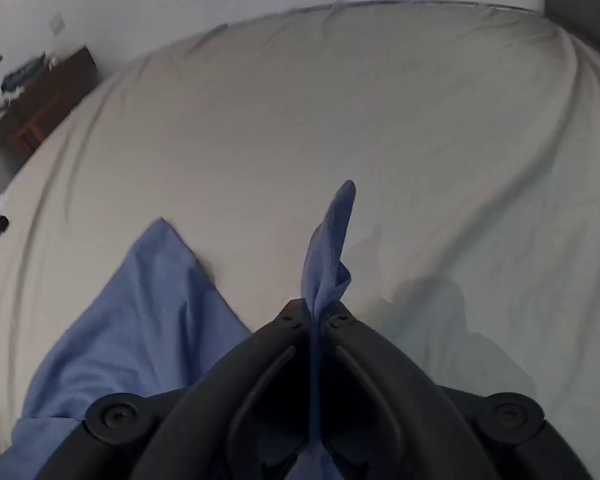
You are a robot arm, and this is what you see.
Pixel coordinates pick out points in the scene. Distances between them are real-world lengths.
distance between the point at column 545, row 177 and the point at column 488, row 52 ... 0.352 meters
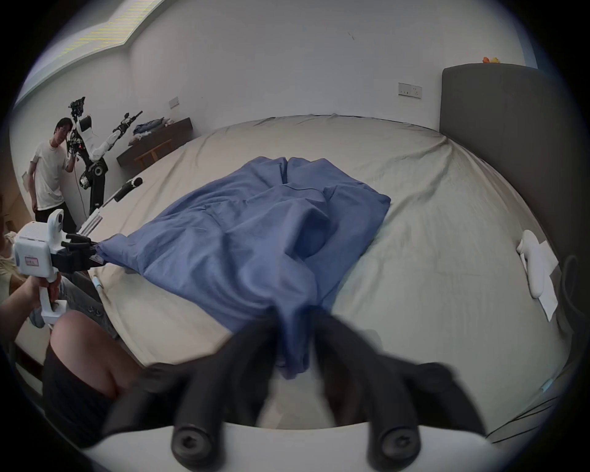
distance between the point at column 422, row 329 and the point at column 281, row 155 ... 0.501 meters
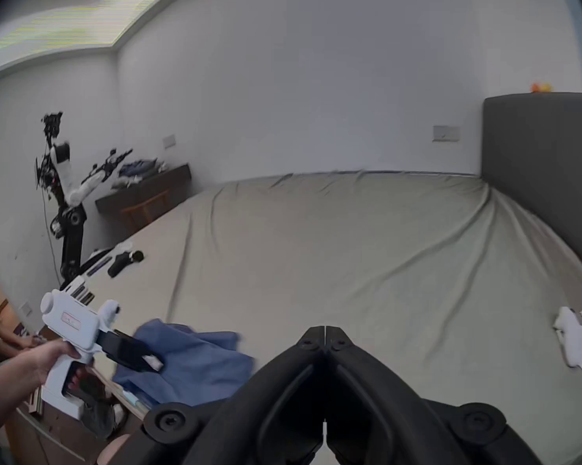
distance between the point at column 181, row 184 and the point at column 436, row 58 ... 2.111 meters
